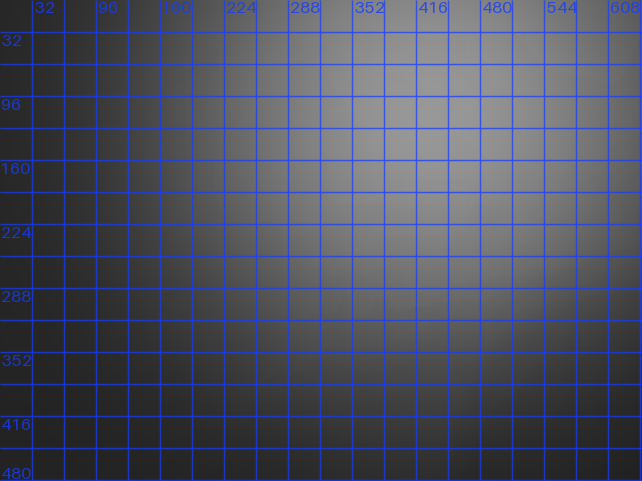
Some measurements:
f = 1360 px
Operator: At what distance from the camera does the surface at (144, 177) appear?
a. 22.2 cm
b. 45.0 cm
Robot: b. 45.0 cm
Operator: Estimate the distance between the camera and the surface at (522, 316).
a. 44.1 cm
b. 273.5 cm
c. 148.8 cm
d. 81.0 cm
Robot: a. 44.1 cm
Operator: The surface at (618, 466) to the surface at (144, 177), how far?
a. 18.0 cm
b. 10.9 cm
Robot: a. 18.0 cm
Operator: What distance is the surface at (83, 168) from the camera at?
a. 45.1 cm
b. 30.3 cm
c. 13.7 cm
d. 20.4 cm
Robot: a. 45.1 cm
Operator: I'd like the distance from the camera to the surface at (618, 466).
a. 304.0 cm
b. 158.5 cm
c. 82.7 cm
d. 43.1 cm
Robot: d. 43.1 cm
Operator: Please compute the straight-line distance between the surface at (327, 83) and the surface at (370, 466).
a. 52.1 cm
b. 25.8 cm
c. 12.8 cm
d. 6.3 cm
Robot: c. 12.8 cm
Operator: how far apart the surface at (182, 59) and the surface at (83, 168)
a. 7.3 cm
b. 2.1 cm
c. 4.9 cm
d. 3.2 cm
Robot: c. 4.9 cm
